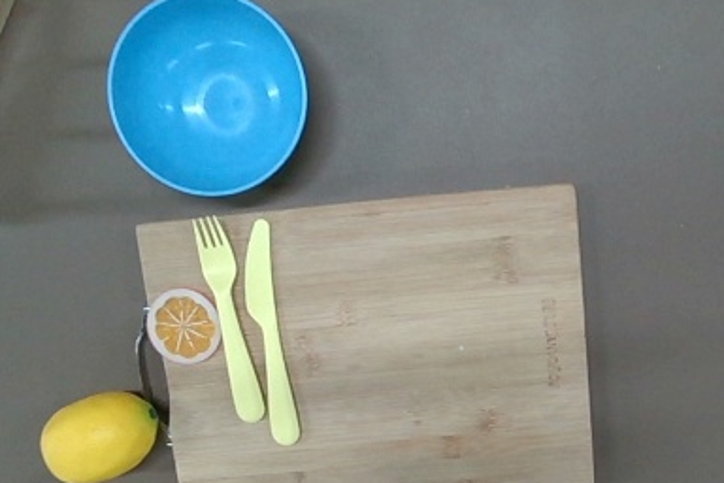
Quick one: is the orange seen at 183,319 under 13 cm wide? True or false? True
